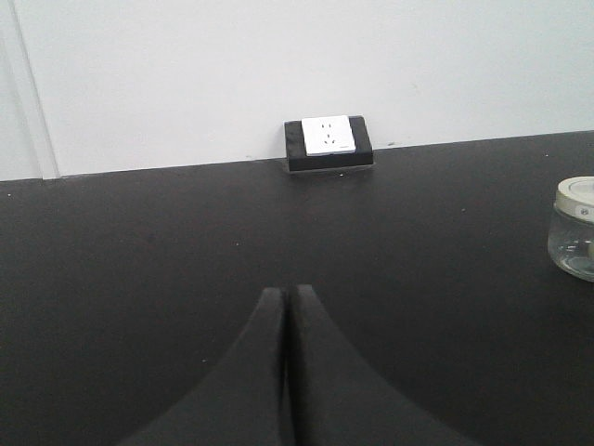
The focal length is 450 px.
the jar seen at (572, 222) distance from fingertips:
384 mm
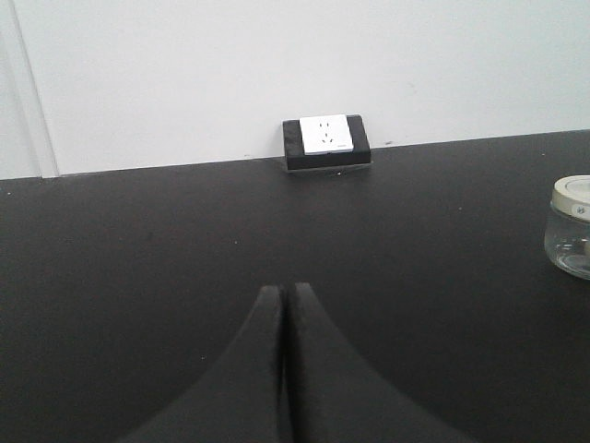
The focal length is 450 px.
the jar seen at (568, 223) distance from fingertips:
385 mm
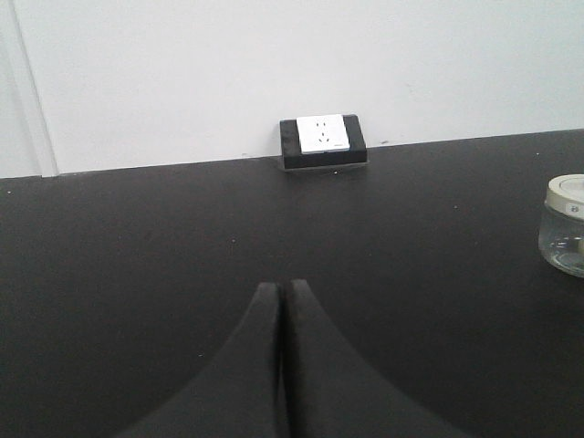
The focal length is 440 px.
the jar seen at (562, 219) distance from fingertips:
384 mm
